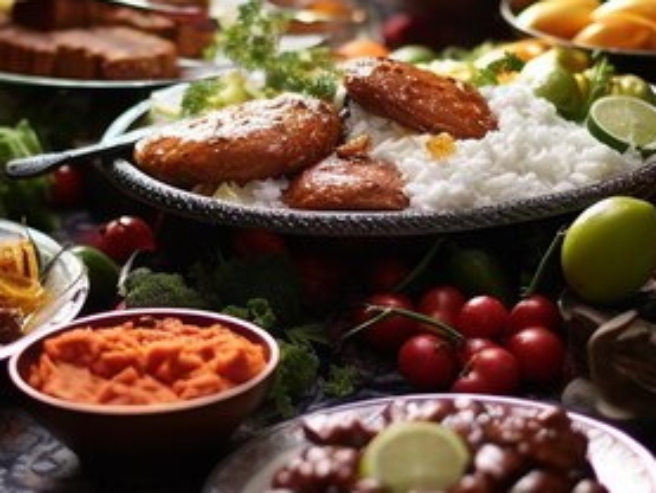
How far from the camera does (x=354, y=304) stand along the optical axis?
2.64 metres

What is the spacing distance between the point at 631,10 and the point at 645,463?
4.16 feet

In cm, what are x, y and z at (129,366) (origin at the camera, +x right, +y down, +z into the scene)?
(-24, 14, 222)

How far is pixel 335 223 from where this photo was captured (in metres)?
2.53

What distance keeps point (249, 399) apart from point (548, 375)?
1.55ft

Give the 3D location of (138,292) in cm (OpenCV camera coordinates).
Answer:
(-26, 6, 254)

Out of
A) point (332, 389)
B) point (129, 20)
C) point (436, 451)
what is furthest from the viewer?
point (129, 20)

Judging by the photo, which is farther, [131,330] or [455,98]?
[455,98]

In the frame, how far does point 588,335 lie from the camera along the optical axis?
236 centimetres

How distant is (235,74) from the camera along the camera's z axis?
3057 millimetres

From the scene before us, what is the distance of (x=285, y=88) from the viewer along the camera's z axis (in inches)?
117

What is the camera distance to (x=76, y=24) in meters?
3.53

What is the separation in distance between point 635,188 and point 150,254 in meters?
0.75

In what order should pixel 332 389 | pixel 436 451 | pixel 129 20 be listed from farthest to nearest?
pixel 129 20
pixel 332 389
pixel 436 451

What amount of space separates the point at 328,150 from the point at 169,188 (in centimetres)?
25

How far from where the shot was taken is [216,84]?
3.02 meters

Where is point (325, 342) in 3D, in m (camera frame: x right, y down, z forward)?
(0.00, 0.13, 2.52)

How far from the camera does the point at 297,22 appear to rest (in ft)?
11.3

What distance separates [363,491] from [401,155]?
0.86 meters

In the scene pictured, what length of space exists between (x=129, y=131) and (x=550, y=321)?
859 mm

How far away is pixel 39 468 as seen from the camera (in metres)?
2.26

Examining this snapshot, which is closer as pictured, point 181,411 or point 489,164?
point 181,411
